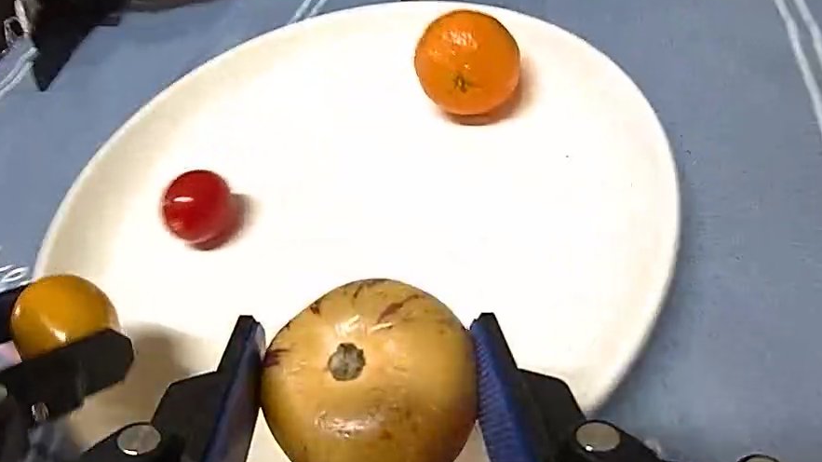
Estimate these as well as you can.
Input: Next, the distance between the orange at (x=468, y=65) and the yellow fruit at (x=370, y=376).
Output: 15.6cm
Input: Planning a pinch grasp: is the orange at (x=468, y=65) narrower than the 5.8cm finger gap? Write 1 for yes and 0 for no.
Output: 1
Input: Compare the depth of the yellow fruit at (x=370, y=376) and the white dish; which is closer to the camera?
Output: the yellow fruit
